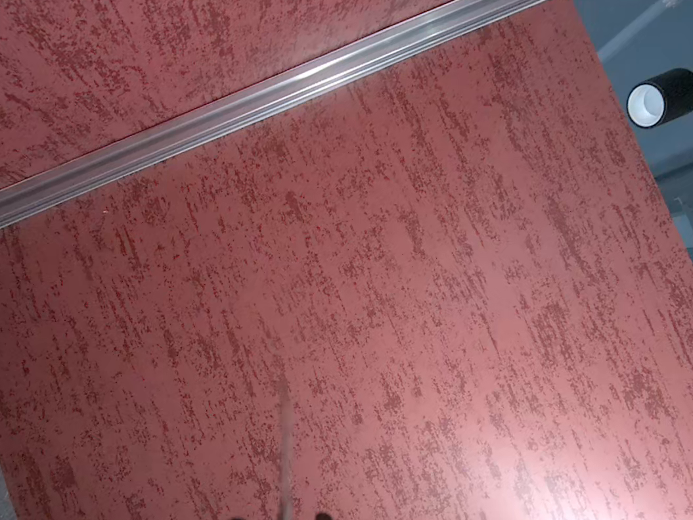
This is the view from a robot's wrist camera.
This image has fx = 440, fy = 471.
Q: Where along the depth axis is pixel [378, 193], counting from the camera? (Unit: inches)
A: approx. 24.9 inches
Q: Report the depth value at pixel [220, 158]. (Unit: inches)
A: approx. 23.7 inches
Q: What's the length of the vector from pixel [406, 444] to pixel [272, 323]? (Unit: inches)
A: approx. 9.1 inches
Q: What depth does the camera see pixel [624, 136] at? (Unit: inches)
A: approx. 27.7 inches
Q: Next, the distance between pixel [378, 193] and pixel [220, 158]. (Unit: inches)
A: approx. 8.8 inches
Q: For this image, is pixel [186, 171] less than 12 inches away from the camera? Reply YES or NO.
A: NO
Q: Please report the distance between the lens and pixel [272, 323]. (Unit: inches)
A: approx. 23.1 inches
